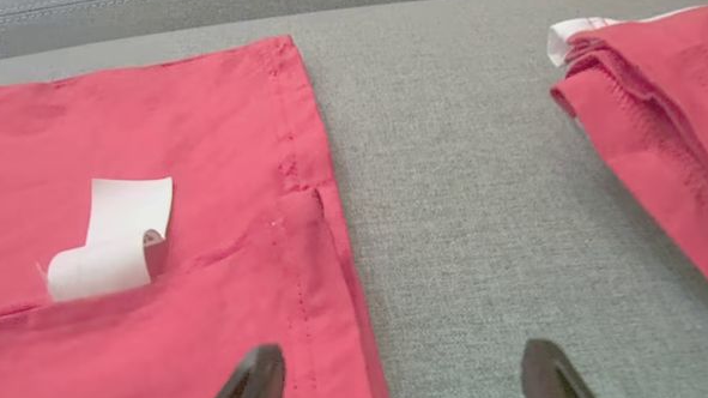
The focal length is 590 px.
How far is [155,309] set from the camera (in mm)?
157

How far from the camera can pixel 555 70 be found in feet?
0.839

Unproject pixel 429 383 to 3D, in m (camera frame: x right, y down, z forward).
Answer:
(0.019, 0.045, 0.141)

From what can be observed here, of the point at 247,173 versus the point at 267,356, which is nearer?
the point at 267,356

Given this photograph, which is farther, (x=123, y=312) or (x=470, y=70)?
(x=470, y=70)

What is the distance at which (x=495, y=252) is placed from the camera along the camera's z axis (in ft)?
0.568

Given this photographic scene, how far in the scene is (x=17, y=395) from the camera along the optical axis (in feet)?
0.457

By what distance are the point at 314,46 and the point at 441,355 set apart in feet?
0.627

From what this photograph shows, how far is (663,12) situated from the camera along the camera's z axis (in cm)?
31.3

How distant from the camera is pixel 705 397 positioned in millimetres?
131

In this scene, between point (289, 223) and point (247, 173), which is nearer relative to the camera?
point (289, 223)

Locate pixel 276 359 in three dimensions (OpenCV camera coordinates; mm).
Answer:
(-13, 27, 98)

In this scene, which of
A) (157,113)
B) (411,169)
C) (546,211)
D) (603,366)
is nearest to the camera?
(603,366)

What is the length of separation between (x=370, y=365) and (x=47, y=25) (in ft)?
1.592

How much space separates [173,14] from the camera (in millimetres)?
514

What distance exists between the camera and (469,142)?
217mm

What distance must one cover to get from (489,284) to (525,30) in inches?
6.77

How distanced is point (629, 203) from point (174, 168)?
0.153 metres

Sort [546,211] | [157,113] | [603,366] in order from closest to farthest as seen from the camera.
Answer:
1. [603,366]
2. [546,211]
3. [157,113]

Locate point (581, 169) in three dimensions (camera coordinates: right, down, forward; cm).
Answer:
(7.7, -1.0, 19.9)

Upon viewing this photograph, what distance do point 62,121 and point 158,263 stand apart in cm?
10.6

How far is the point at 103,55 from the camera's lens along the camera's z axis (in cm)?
32.9

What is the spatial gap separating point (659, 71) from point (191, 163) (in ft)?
0.494
